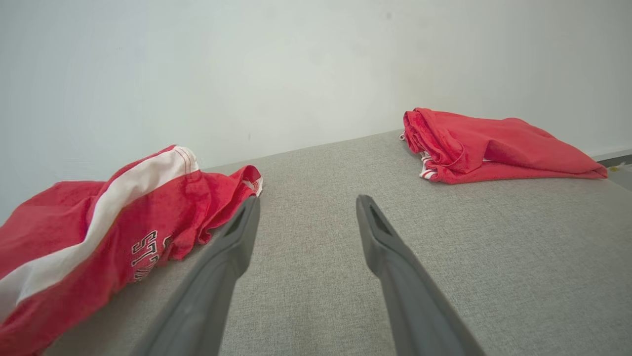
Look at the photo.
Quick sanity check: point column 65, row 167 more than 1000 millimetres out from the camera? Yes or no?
no

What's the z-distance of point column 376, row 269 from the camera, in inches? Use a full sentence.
Seen from the camera, point column 376, row 269 lies at a depth of 3.4 inches.

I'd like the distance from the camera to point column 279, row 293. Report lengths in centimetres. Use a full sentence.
Point column 279, row 293 is at a depth of 20.5 centimetres.

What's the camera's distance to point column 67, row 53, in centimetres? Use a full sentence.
Point column 67, row 53 sits 52.5 centimetres from the camera.

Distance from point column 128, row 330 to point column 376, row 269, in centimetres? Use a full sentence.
In the real scene, point column 376, row 269 and point column 128, row 330 are separated by 23.4 centimetres, point to point.

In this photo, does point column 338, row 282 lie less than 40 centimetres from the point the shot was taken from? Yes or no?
yes

